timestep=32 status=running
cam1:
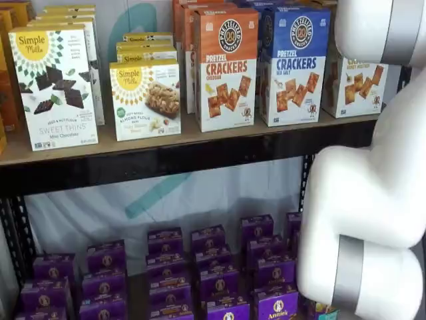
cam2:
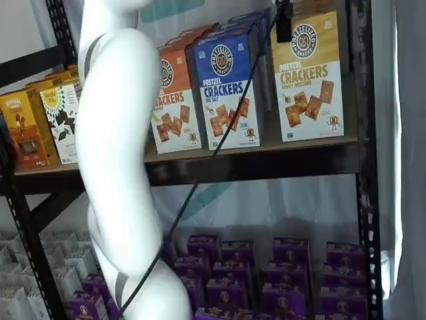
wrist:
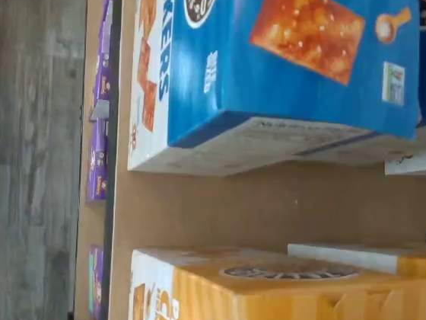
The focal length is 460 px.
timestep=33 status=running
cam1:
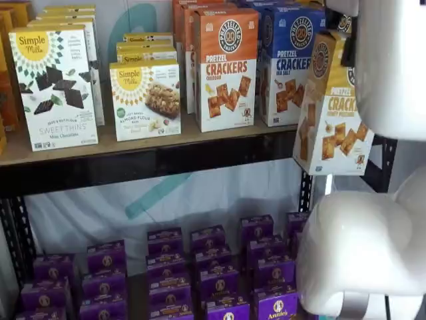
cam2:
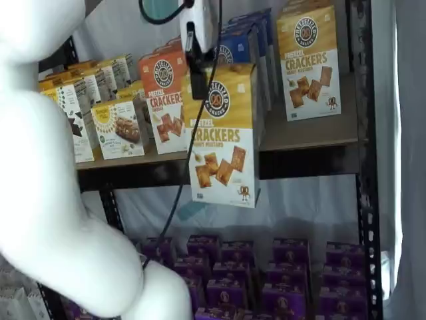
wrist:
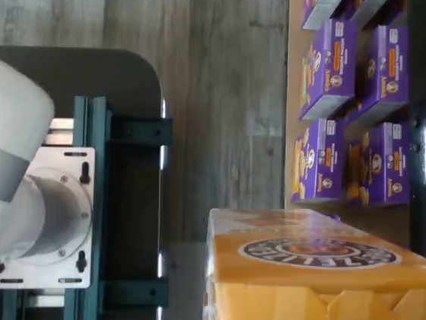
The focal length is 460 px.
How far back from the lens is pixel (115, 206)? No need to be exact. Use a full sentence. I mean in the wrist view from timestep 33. The depth at pixel (115, 206) is 71 cm.
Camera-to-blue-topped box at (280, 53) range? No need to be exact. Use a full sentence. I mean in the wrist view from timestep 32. The picture puts the blue-topped box at (280, 53) at a depth of 14 cm.
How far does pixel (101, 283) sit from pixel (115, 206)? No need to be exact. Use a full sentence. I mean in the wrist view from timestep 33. Measured in 3D, the distance from pixel (115, 206) to pixel (101, 283) is 12 cm.
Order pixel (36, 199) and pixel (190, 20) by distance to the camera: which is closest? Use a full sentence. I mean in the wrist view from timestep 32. From the camera's viewpoint, the closer of pixel (36, 199) and pixel (190, 20) is pixel (190, 20).
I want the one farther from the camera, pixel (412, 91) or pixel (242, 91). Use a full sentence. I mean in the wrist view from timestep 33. Depth comparison of pixel (412, 91) and pixel (242, 91): the farther is pixel (242, 91).
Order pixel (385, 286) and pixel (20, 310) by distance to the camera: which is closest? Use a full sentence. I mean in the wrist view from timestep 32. For pixel (385, 286) versus pixel (20, 310), closer to the camera is pixel (385, 286).
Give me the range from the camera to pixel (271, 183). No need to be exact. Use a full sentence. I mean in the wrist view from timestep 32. The depth of pixel (271, 183) is 37 cm.
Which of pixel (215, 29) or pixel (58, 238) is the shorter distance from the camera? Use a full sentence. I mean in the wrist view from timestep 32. Between pixel (215, 29) and pixel (58, 238), the lens is nearest to pixel (215, 29).
